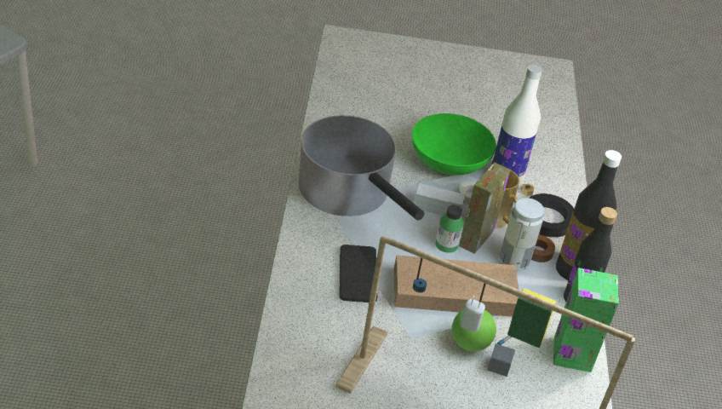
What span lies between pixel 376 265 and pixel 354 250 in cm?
37.1

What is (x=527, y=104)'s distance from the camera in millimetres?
2218

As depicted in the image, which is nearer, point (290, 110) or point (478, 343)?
point (478, 343)

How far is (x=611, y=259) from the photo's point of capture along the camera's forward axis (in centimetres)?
339.6

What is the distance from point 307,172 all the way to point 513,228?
439mm

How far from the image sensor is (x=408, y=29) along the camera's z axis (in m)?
4.287

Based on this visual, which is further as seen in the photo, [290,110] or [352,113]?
[290,110]

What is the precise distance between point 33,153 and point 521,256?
1861mm

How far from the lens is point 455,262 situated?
211.3cm

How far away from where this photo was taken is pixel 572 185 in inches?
94.42

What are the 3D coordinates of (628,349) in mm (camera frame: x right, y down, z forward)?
(412, 224, 1647)

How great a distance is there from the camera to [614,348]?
3107 millimetres

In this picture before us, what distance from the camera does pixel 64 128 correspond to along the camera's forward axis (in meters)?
3.575

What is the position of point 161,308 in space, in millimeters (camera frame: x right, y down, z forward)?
(-564, 295, 3024)

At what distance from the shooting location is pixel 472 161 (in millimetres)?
2410

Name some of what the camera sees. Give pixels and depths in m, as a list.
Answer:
- jar [522, 233]: 2.095 m

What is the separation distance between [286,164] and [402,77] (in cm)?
100.4

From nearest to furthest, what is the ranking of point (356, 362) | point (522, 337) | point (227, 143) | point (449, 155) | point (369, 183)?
point (522, 337)
point (356, 362)
point (369, 183)
point (449, 155)
point (227, 143)
